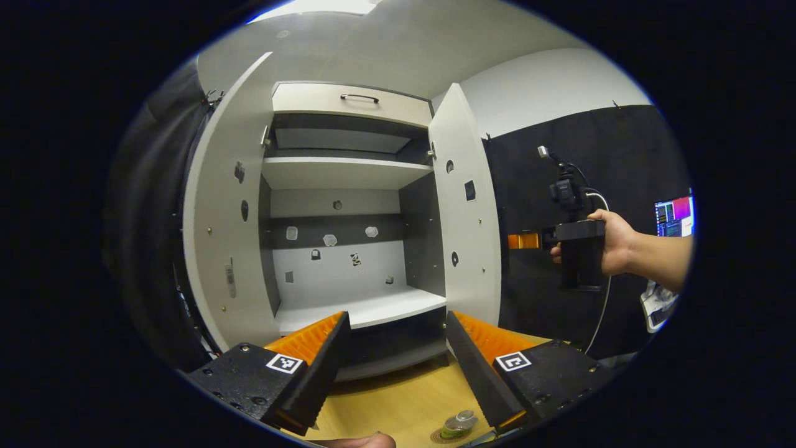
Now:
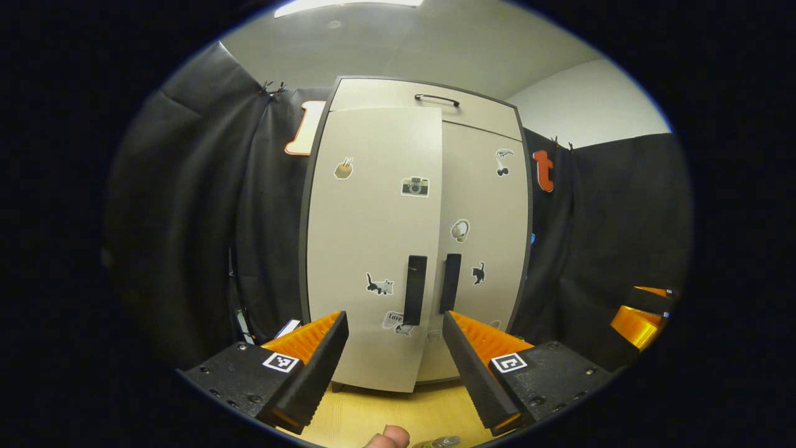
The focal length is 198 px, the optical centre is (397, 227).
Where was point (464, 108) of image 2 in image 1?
[383, 104]
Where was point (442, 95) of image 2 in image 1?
[364, 94]
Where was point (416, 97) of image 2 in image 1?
[342, 97]
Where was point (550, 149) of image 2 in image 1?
hidden
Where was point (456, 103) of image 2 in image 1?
[376, 100]
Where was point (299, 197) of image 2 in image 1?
hidden
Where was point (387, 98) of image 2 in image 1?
[316, 99]
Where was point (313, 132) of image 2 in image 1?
hidden
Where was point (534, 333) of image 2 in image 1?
hidden
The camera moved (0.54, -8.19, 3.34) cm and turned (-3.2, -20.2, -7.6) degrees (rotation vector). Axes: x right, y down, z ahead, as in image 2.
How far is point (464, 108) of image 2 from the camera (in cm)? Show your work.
In image 1: (383, 104)
Lens distortion: too large to triangulate
Depth ≈ 39.0 cm
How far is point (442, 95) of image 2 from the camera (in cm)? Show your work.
In image 1: (364, 94)
Lens distortion: too large to triangulate
Depth ≈ 39.6 cm
